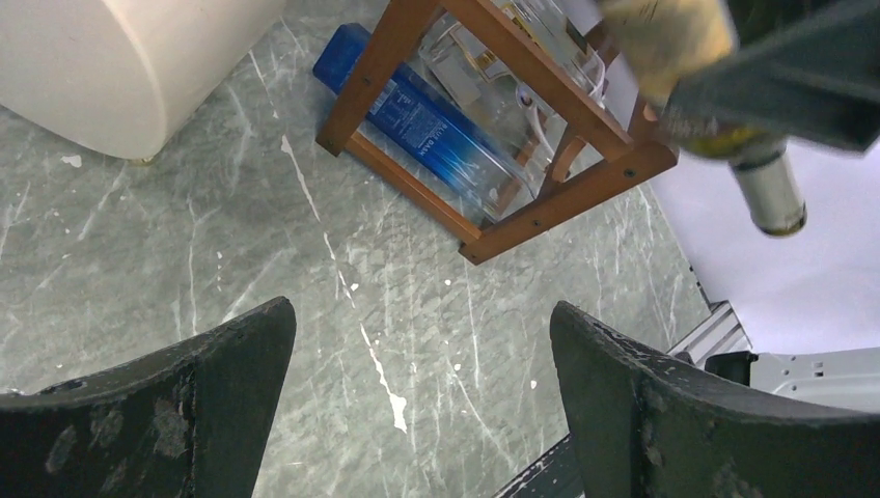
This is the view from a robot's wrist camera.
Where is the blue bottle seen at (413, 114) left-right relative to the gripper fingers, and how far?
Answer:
2.3 centimeters to the left.
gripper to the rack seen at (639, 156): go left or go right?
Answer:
Right.
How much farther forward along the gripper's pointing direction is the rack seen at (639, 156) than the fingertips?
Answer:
18.7 centimeters.
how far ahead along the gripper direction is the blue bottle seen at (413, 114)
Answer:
31.8 centimeters.
